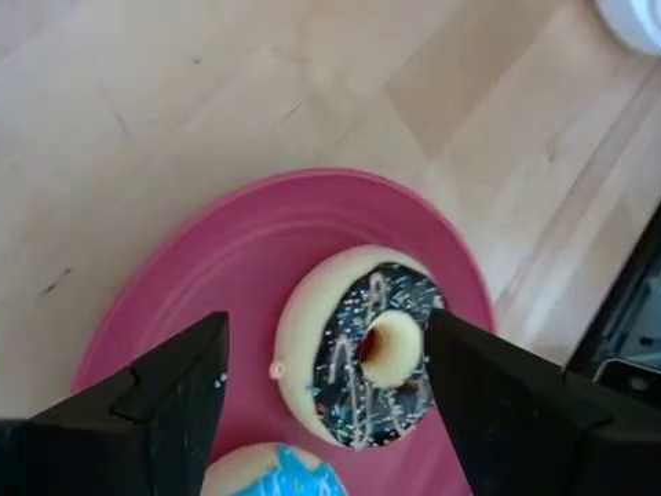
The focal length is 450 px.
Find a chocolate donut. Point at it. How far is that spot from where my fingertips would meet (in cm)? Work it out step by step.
Where the fingertips would meet: pixel (313, 330), depth ≈ 11.0 cm
Chocolate donut: pixel (369, 364), depth ≈ 17.8 cm
Ahead = object depth - fingertip depth = 17.8 - 11.0 = 6.8 cm
Right of the fingertips ≈ 2.9 cm
Down from the fingertips ≈ 2.6 cm
Total distance = sqrt(ahead^2 + right^2 + down^2) = sqrt(6.8^2 + 2.9^2 + 2.6^2) = 7.8 cm
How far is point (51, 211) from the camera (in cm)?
14.7
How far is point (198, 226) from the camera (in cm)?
15.9
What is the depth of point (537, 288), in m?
0.279
